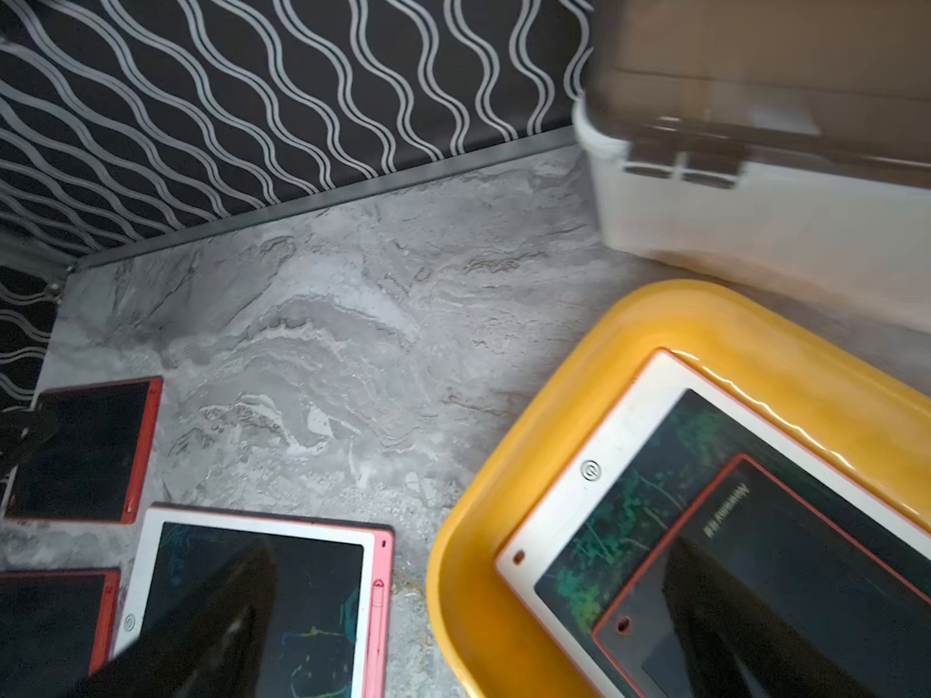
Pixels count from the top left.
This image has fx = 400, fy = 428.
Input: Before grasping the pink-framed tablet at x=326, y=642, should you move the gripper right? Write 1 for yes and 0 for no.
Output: 0
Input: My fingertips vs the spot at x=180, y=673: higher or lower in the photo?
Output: higher
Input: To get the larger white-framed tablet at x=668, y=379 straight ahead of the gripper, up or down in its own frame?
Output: down
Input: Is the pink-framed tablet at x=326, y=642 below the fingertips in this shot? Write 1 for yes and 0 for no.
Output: 1
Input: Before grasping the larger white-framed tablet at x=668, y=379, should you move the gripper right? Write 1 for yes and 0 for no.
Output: 1
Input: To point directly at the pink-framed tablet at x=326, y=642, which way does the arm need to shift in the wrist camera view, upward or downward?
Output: down
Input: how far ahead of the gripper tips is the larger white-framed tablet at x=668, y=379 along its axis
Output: 17.7 cm
